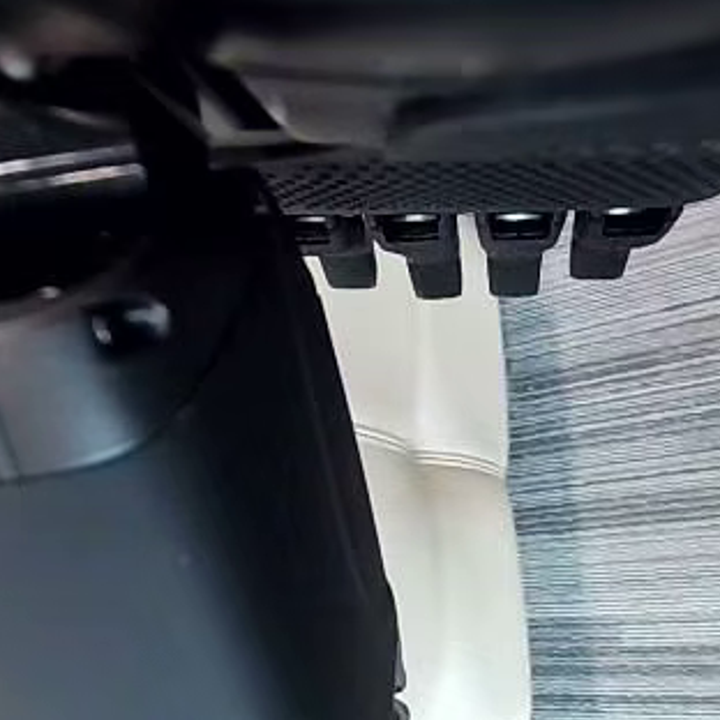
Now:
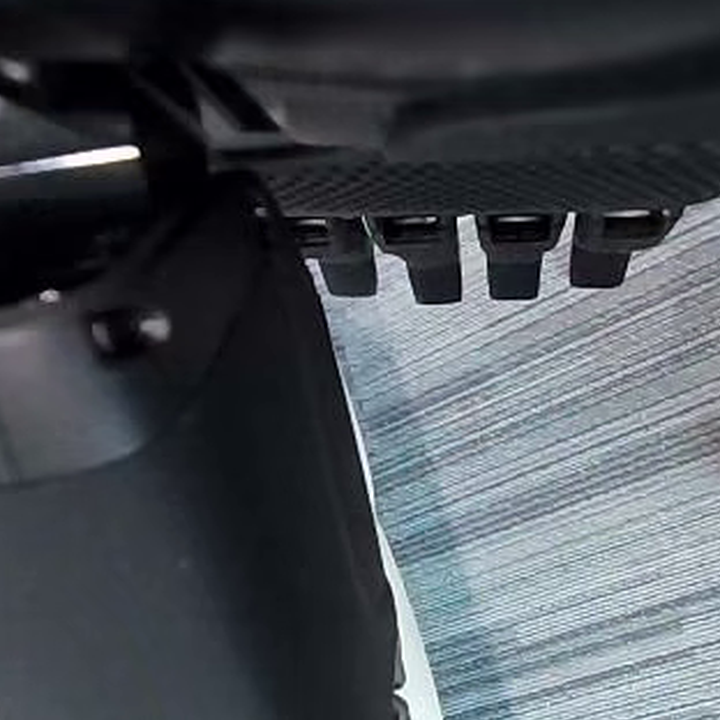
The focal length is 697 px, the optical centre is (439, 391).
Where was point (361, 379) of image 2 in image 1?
[515, 338]
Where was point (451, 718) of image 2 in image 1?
[537, 697]
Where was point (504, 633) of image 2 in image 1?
[608, 629]
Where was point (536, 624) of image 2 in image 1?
[644, 629]
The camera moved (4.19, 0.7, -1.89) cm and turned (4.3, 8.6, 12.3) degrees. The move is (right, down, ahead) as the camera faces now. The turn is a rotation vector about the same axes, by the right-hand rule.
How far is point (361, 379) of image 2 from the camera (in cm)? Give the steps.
In image 1: (515, 338)
Lens distortion: small
Without the rotation = (515, 338) rotated by (-4.3, -8.6, -12.3) degrees = (403, 387)
Parallax in x = 403 - 361 = 42 px
Pixels from centre = 403 - 439 = -36 px
Depth = (focal length * move right - pixels from centre * move ahead) / parallax = (697 * 4.19 - (-36) * (-1.89)) / 42 = (2920.43 - 68.04) / 42 = 2852.39 / 42 = 67.9 cm
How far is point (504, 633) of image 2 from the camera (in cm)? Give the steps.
In image 1: (608, 629)
Lens distortion: small
Without the rotation = (608, 629) rotated by (-4.3, -8.6, -12.3) degrees = (556, 650)
Parallax in x = 556 - 504 = 52 px
Pixels from centre = 556 - 439 = 117 px
Depth = (focal length * move right - pixels from centre * move ahead) / parallax = (697 * 4.19 - 117 * (-1.89)) / 52 = (2920.43 - (-221.13)) / 52 = 3141.56 / 52 = 60.4 cm
